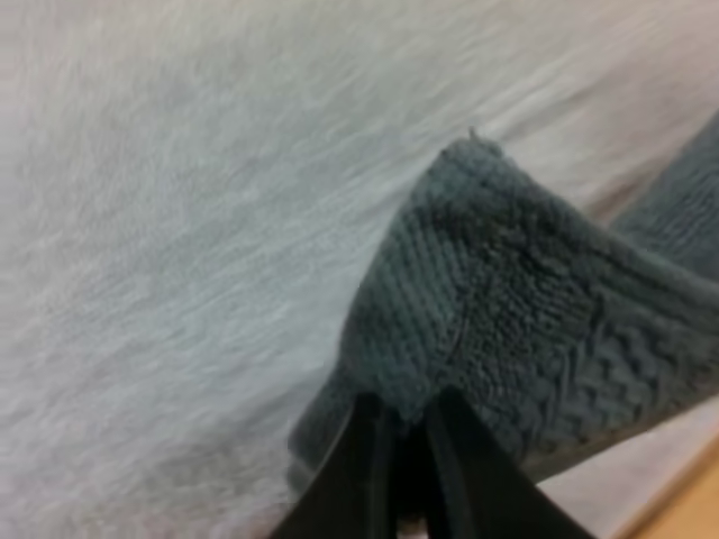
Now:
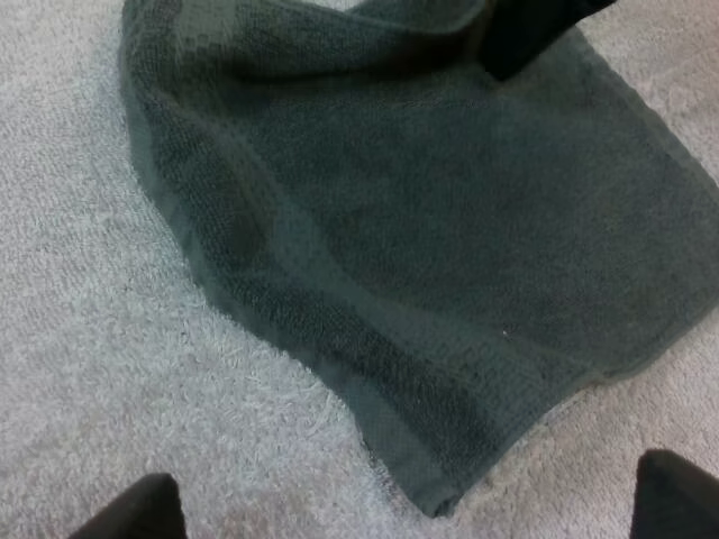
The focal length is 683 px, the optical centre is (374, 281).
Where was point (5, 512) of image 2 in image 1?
out of view
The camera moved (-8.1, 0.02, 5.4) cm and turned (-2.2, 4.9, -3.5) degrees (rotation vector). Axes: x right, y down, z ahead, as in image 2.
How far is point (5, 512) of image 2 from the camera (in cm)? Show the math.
In image 1: out of view, so can't triangulate
Depth ≈ 23.7 cm
